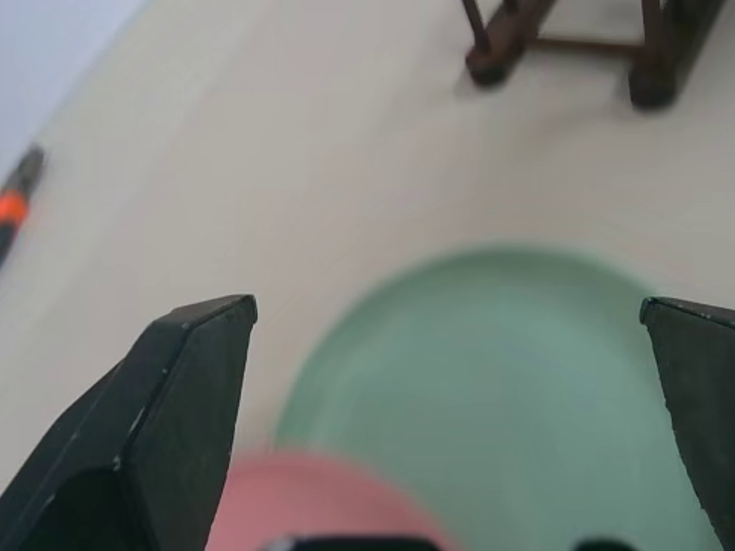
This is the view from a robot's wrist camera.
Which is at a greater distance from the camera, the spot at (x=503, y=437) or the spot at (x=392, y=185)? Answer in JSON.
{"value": "spot at (x=392, y=185)"}

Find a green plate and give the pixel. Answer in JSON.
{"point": [524, 383]}

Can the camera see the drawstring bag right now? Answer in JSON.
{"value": false}

